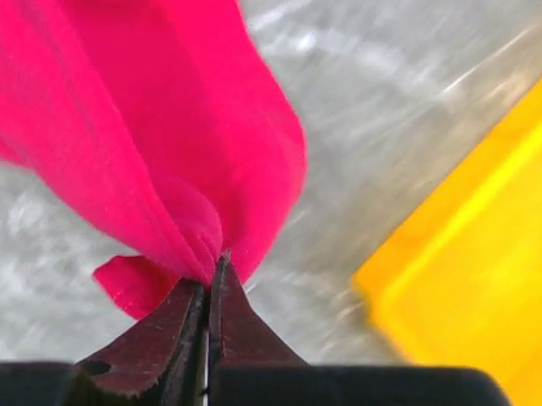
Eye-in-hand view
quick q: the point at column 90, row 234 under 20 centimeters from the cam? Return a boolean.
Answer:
false
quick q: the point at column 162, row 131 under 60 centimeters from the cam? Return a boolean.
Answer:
true
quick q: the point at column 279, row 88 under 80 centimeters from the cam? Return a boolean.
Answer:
true
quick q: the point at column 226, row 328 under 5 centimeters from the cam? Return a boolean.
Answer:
false
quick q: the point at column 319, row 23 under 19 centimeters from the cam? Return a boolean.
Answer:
false
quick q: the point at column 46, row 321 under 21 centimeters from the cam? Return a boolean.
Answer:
false
